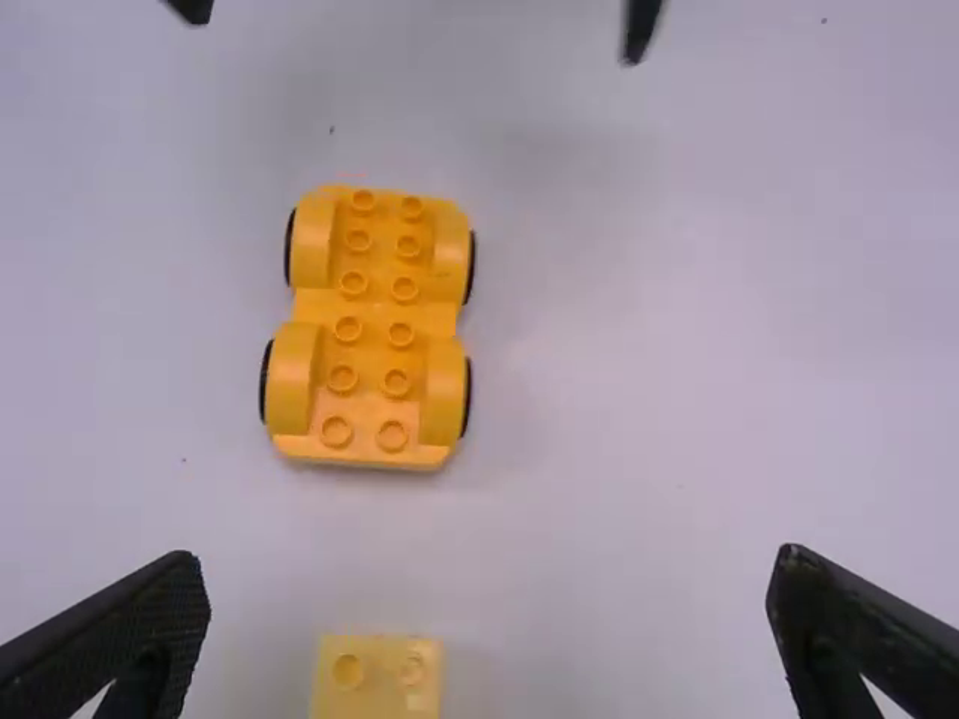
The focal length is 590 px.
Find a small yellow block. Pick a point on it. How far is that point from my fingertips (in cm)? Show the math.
Where the fingertips would meet: at (485, 581), depth ~ 9.5 cm
Small yellow block: at (378, 679), depth ~ 14.7 cm
Forward = object depth - fingertip depth = 14.7 - 9.5 = 5.2 cm
Right of the fingertips ~ -2.7 cm
Down from the fingertips ~ 4.4 cm
Distance = sqrt(forward**2 + right**2 + down**2) = sqrt(5.2**2 + (-2.7)**2 + 4.4**2) = 7.3 cm
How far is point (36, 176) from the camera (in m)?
0.20
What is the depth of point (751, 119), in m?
0.28
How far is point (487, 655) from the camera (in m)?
0.17
